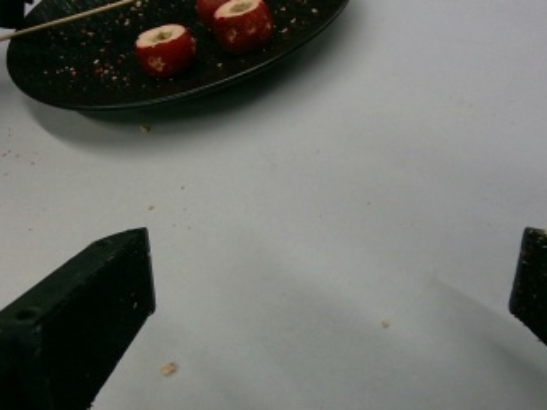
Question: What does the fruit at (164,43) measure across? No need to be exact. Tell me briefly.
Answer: Around 29mm across.

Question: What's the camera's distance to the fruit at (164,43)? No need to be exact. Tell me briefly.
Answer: Roughly 177mm from the viewpoint.

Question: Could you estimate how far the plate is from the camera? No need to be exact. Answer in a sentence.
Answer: I'd estimate 206mm.

